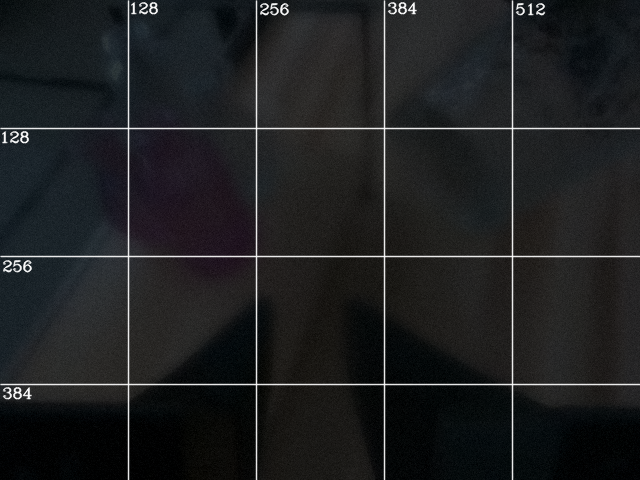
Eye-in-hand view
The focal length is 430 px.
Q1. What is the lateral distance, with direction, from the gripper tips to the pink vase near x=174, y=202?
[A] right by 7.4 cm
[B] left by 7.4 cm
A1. B

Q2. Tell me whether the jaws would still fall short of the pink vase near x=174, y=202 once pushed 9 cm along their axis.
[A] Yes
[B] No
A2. A

